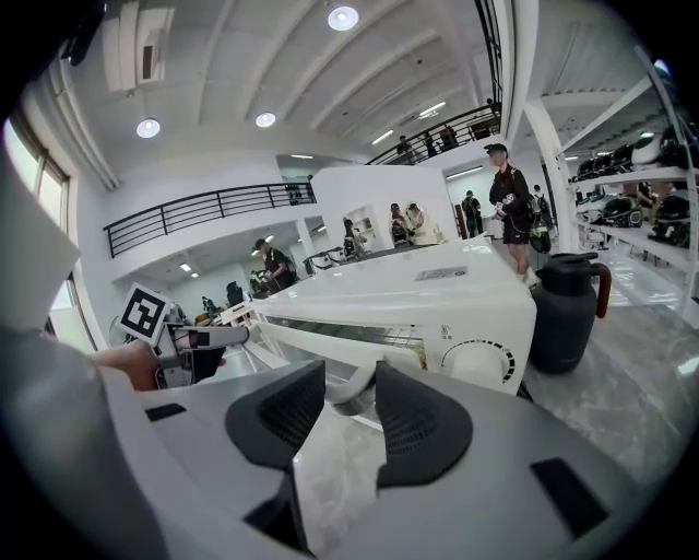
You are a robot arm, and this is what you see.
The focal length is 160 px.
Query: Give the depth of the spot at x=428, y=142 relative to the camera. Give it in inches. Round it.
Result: I'd estimate 150 in.
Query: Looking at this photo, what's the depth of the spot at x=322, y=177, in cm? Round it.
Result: 459 cm or so.
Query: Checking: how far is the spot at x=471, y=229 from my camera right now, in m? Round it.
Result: The depth is 3.92 m.
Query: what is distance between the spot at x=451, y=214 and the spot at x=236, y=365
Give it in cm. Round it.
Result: Approximately 470 cm.
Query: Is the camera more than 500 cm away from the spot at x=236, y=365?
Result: No.
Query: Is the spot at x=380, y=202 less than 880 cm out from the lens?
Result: Yes.
